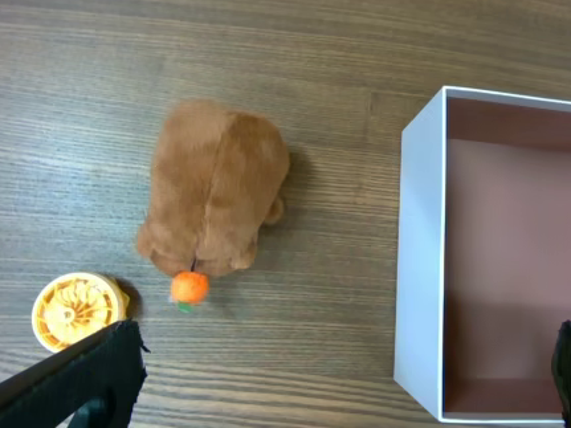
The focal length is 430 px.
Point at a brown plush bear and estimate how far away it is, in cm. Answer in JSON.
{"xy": [221, 158], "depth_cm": 23.4}
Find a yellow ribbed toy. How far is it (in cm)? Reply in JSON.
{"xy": [80, 302], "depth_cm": 26.4}
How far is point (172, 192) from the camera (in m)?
0.236
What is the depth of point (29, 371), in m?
0.069
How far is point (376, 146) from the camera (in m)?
0.343
